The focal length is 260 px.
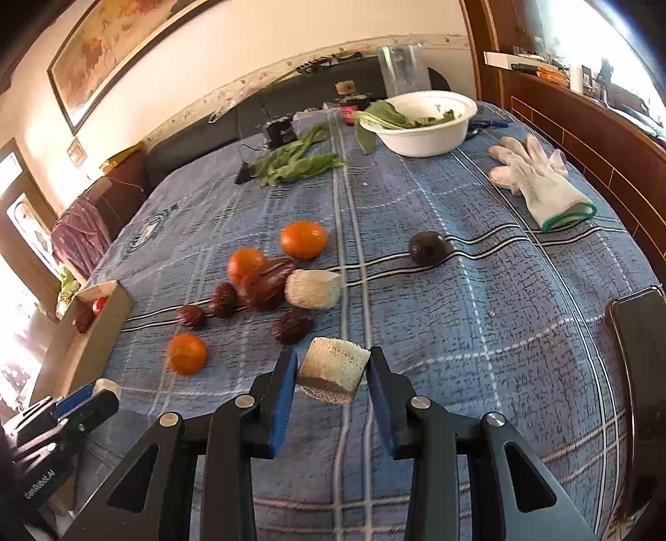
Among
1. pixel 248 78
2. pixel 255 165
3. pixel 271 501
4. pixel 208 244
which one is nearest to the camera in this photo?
pixel 271 501

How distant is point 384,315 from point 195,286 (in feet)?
0.607

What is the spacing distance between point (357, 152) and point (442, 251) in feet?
0.749

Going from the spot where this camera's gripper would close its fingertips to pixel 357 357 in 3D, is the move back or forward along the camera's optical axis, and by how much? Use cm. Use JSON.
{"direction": "back", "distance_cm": 2.1}

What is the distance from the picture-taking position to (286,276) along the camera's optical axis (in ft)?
0.587

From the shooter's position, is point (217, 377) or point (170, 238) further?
point (170, 238)

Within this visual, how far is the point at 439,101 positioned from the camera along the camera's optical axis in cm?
26.1

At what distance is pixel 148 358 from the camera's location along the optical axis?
0.189 meters

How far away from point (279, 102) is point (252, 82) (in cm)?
34.6

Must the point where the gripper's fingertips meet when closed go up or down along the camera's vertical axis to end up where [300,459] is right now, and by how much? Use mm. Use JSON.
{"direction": "down", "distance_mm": 55}

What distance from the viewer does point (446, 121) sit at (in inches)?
9.80

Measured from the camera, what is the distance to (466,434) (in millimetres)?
63

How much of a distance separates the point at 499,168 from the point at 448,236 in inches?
4.21

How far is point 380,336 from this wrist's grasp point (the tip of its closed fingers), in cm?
3.5

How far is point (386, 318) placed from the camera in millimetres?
153

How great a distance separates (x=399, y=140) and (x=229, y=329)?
0.258 metres

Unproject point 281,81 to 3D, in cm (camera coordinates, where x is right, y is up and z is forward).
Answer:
(-24.8, 107.5, 100.0)

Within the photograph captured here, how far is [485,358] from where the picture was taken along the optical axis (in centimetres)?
11.8

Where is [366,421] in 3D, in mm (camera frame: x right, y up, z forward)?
(19, -69, 118)

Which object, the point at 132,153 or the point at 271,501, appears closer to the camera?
the point at 271,501

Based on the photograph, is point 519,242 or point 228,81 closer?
point 519,242

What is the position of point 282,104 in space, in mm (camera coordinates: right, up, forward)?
(-231, 900, 1007)

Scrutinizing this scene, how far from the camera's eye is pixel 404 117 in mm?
286

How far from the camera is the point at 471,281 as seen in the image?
14.8 cm

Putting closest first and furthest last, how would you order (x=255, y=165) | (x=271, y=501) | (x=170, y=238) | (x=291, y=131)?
1. (x=271, y=501)
2. (x=170, y=238)
3. (x=255, y=165)
4. (x=291, y=131)

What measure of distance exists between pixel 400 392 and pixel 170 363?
15.9 cm

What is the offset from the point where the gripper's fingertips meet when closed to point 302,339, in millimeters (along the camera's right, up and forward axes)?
(-18, 3, 31)
